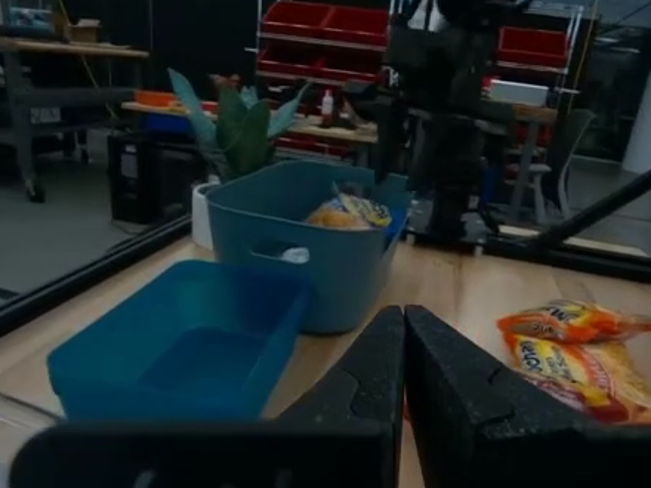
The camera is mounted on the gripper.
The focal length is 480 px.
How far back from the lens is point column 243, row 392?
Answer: 306 mm.
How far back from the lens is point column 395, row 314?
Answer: 100 mm.
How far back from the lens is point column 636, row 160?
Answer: 4141 mm.
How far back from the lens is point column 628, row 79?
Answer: 4047 mm.
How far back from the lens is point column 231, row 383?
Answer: 402 mm.
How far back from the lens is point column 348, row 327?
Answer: 486 mm.
